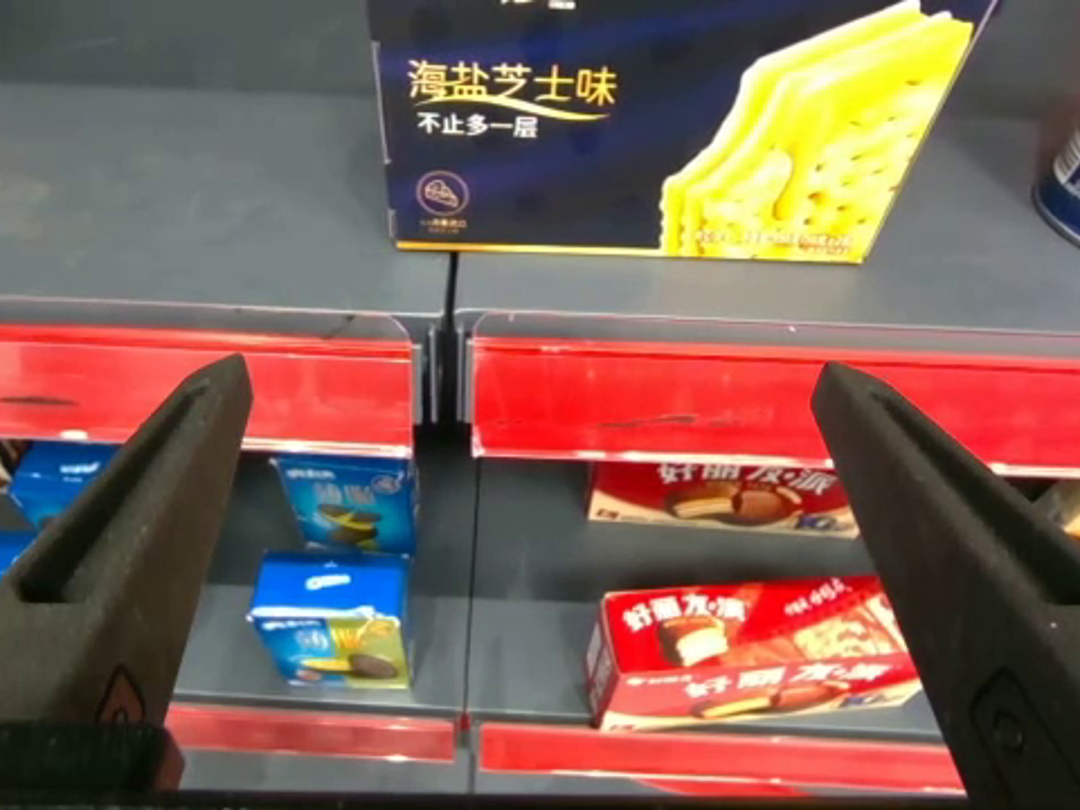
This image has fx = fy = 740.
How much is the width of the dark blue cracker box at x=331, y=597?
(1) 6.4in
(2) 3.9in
(2) 3.9in
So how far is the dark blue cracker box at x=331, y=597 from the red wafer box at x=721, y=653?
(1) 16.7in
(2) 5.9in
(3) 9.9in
(3) 9.9in
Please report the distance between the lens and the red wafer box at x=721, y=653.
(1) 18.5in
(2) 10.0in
(1) 18.5in
